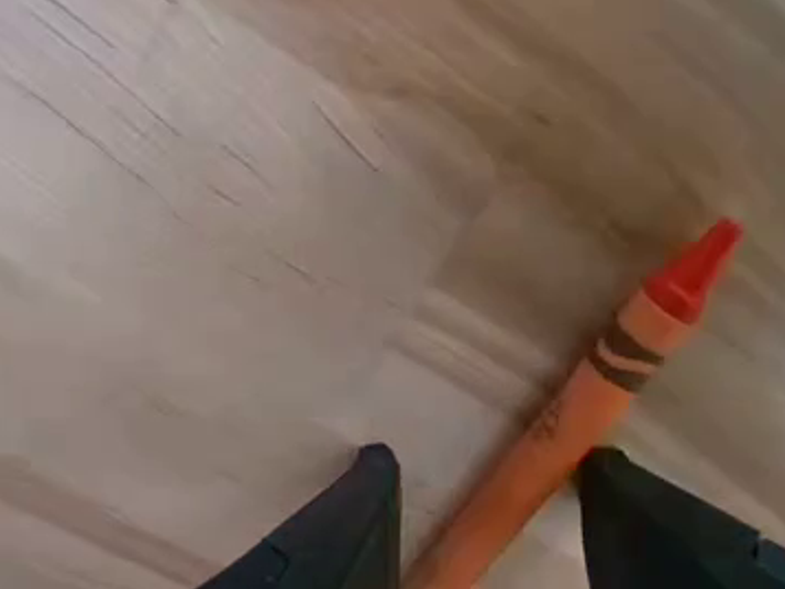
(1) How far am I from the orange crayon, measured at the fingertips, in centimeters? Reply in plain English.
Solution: The separation between the fingertips and the orange crayon measures 1.7 cm.
